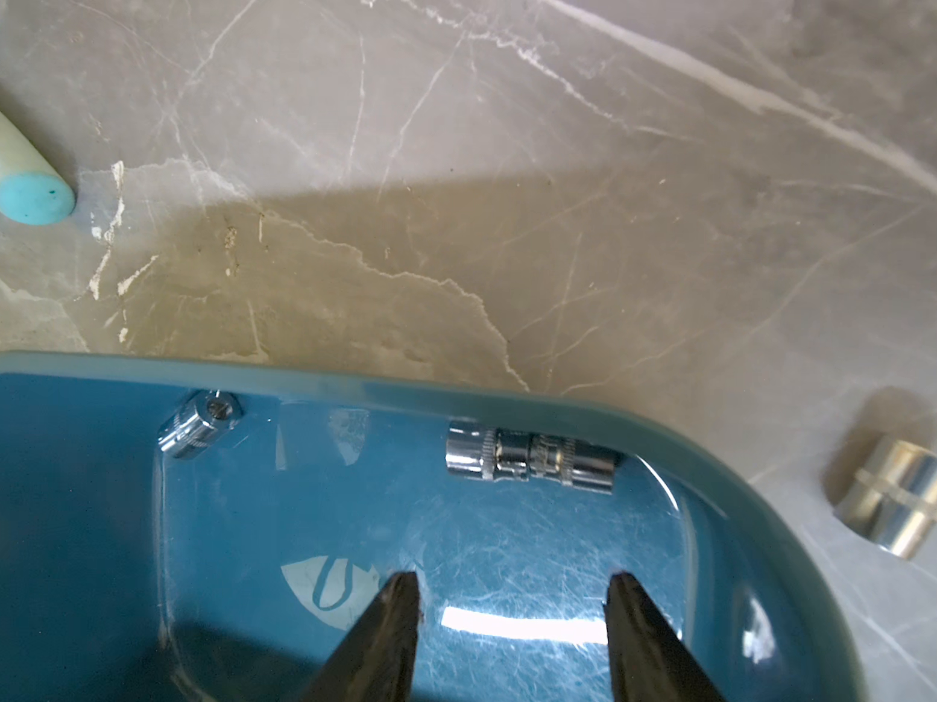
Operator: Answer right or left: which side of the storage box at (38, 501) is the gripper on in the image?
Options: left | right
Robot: right
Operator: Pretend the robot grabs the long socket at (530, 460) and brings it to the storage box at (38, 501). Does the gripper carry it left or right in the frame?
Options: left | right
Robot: left
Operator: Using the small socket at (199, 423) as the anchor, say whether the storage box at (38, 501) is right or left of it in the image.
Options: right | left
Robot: left
